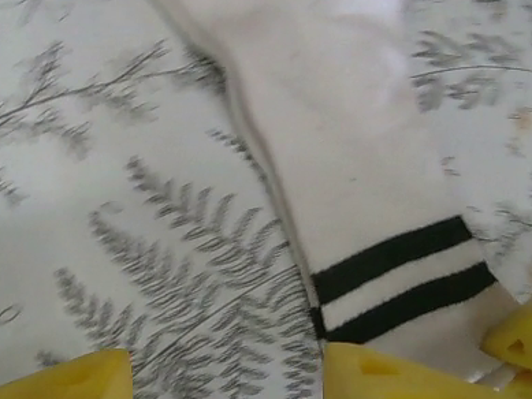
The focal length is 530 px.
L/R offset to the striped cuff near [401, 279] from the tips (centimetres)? right 6.1
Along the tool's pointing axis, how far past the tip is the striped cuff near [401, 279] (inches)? 3.0
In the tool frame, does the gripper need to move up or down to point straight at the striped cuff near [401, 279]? down
